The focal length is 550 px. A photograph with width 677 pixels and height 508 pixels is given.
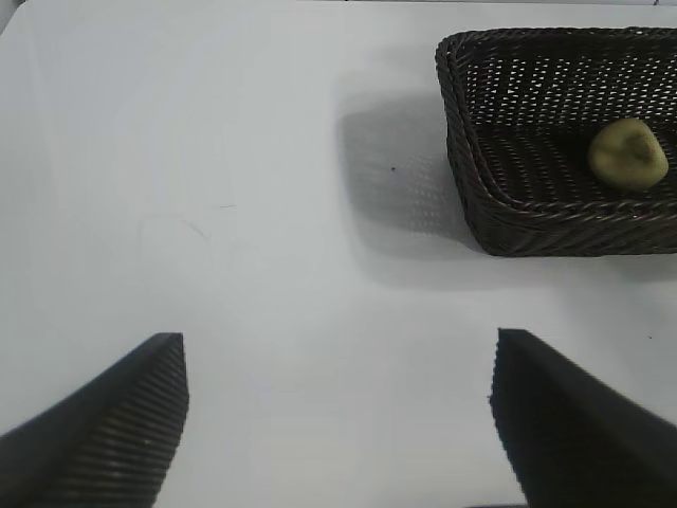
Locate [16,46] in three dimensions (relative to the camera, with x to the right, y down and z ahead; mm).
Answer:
(-342, -202, 573)

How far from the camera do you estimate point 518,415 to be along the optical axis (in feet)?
0.363

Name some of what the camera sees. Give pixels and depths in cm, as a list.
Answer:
- basket [465,127]: 39.4 cm

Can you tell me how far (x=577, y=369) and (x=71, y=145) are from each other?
0.495 metres

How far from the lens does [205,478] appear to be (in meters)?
0.327

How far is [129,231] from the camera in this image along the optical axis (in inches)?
17.12

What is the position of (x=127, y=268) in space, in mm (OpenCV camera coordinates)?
(-164, 21, 414)

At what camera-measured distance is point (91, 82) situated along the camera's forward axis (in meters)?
0.545

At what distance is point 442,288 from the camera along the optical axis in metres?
0.417

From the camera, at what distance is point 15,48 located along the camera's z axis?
57.1cm

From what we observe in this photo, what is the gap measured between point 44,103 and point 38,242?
0.561 feet

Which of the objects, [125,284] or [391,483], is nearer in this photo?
[391,483]

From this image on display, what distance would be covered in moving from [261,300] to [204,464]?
0.387 ft

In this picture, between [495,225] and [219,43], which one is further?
[219,43]

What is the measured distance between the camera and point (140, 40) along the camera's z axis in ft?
1.935

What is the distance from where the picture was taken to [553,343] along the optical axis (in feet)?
1.294

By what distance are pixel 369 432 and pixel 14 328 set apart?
9.94 inches

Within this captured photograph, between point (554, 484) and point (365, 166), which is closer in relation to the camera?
point (554, 484)
